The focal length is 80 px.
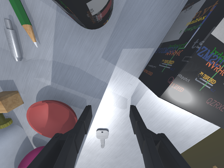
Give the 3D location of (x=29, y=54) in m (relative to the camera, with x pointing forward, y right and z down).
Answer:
(0.117, -0.118, -0.043)

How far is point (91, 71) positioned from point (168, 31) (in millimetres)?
120

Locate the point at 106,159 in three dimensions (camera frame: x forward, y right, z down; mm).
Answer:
(207, -15, 192)

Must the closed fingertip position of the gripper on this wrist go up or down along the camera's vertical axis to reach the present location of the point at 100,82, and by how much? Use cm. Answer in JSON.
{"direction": "up", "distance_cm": 4.9}

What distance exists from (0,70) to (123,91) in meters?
0.192

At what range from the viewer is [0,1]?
9.6 centimetres

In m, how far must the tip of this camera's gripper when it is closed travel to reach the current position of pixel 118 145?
0.110

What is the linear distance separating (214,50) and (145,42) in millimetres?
68

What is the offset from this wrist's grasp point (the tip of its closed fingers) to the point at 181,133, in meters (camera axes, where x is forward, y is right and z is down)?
(0.038, 0.153, 0.063)

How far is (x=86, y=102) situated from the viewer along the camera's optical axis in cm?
14.6

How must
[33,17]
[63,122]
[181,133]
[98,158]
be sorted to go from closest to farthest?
[33,17] → [63,122] → [181,133] → [98,158]

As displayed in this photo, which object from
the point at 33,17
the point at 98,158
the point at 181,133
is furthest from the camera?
the point at 98,158

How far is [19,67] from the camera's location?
0.405 ft

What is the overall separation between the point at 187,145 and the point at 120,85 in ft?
0.732

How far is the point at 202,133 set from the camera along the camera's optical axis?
17.8 cm

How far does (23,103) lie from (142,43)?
0.728ft

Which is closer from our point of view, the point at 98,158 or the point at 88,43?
the point at 88,43

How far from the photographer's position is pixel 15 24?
10.4 centimetres

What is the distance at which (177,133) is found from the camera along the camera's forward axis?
0.581 ft

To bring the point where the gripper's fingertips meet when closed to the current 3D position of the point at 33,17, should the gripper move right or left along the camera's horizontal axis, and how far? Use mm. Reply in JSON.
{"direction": "left", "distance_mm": 96}

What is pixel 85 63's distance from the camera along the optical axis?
4.81 inches

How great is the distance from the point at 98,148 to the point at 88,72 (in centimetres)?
18.3

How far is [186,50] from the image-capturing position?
68 mm

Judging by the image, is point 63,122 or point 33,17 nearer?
point 33,17

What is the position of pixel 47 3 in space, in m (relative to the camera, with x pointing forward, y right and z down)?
(0.097, -0.077, -0.096)

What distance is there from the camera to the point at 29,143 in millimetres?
178
